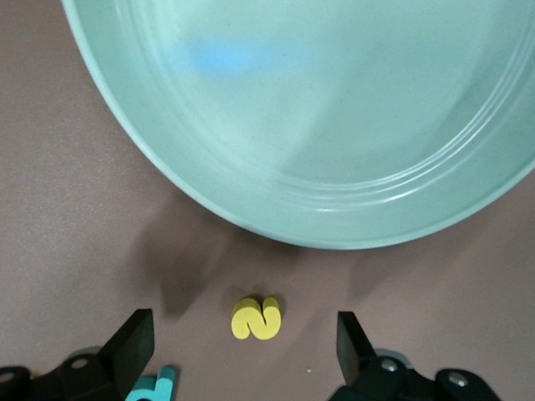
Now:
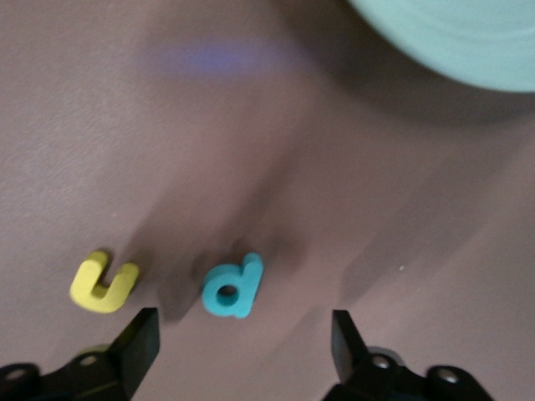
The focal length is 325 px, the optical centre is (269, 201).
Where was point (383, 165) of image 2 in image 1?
[275, 290]
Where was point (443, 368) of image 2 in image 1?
on the gripper
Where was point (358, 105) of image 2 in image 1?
[243, 245]
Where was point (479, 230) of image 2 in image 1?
[378, 335]
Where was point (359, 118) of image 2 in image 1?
[246, 254]
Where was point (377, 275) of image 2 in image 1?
[286, 378]
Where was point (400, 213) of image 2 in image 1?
[299, 326]
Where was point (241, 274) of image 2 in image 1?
[154, 387]
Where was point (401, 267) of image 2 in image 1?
[308, 370]
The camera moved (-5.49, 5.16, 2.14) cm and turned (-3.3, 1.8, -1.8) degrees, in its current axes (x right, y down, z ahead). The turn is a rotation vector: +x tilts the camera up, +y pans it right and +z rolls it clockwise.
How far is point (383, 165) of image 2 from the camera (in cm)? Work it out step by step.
Match in image 1: (275, 290)
Lens distortion: small
With the camera's turn undone = (275, 290) rotated by (3.3, -1.8, 1.8) degrees = (262, 270)
Parallax in x = 262 − 383 = -121 px
Pixels from centre = 262 − 269 = -7 px
Depth = (focal length × move right − pixels from centre × move ahead) ÷ parallax = (325 × (-5.49) − (-7) × 2.14) ÷ (-121) = (-1784.25 − (-14.98)) ÷ (-121) = -1769.27 ÷ (-121) = 14.6 cm
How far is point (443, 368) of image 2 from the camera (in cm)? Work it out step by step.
Match in image 1: it moves with the camera, so can't triangulate
Estimated depth ≈ 10.1 cm
